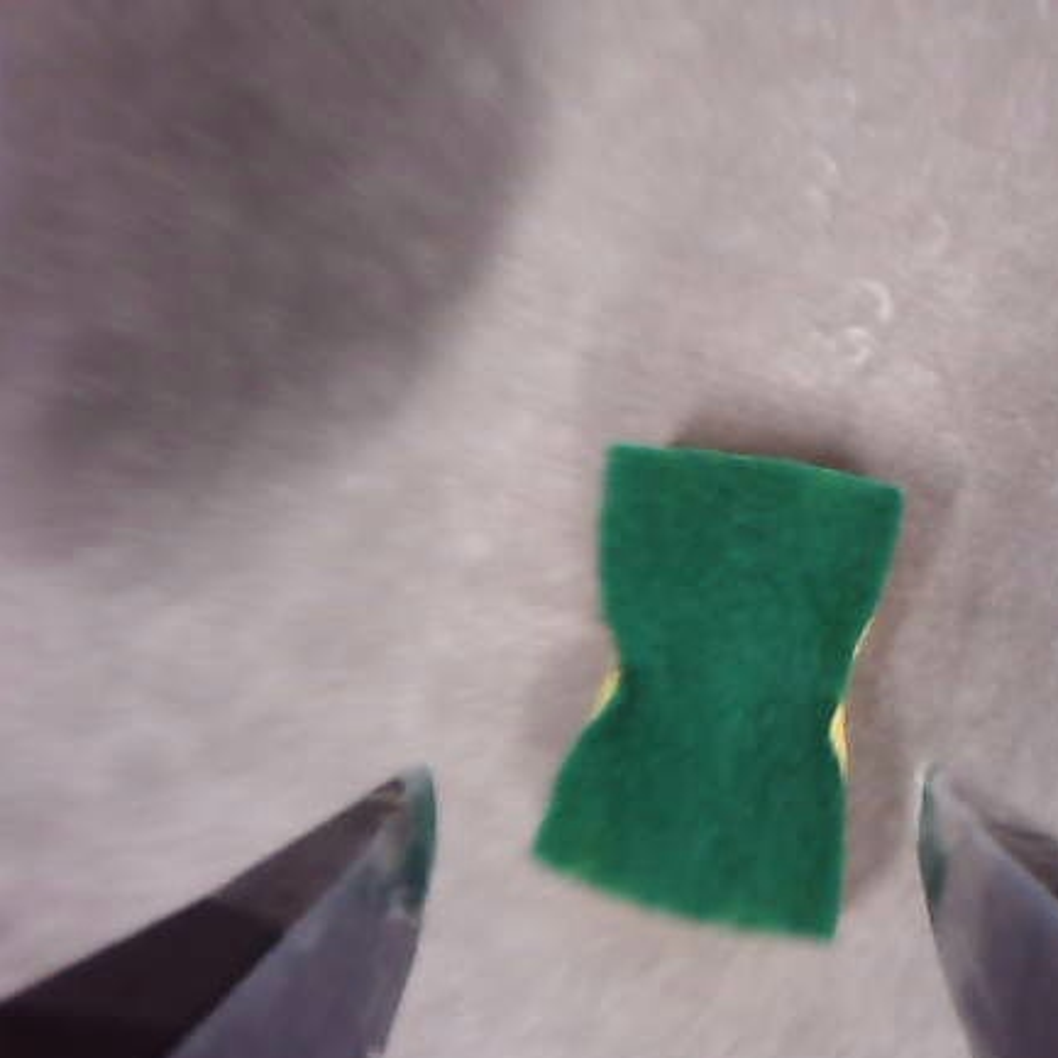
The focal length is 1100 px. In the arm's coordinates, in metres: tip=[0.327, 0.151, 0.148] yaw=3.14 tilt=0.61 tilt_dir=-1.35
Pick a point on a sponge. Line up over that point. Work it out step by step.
Sponge: pixel (726, 685)
Spot straight below the gripper: (745, 810)
Gap right in the picture ≈ -0.004 m
Gap up in the picture ≈ 0.026 m
Picture right, in the arm's axes = (cos(yaw), sin(yaw)) = (cos(3.14), sin(3.14)) = (-1.000, 0.002)
Picture up, in the arm's axes = (-sin(yaw), cos(yaw)) = (-0.002, -1.000)
Move = gap right × picture right + gap up × picture up = -0.004 × (-1.000, 0.002) + 0.026 × (-0.002, -1.000) = (0.004, -0.026) m
Goal = tip + move = (0.327, 0.151) + (0.004, -0.026) = (0.331, 0.125) m
Length of the move = √(0.004² + (-0.026)²) = 0.026 m
Lined up before the move (within 0.02 m)? 0.026 ≥ 0.02, so no
